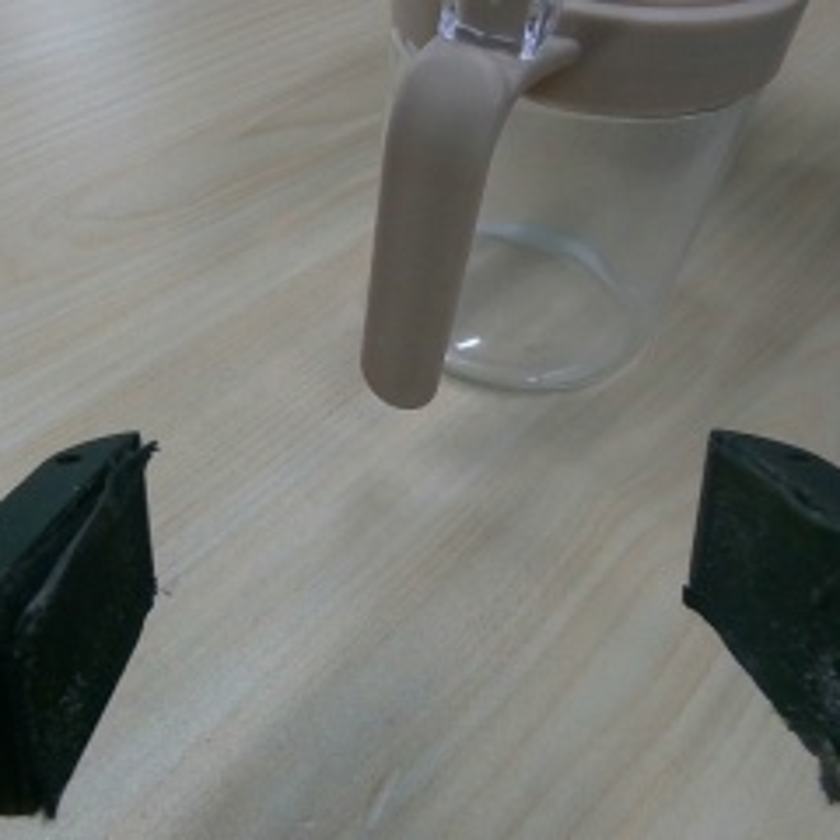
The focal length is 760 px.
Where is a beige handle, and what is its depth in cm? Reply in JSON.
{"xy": [463, 82], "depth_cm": 11.5}
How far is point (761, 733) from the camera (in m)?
0.138
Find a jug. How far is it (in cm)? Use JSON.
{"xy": [589, 96], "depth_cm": 13.0}
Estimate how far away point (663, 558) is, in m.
0.161
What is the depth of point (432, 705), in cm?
13.8
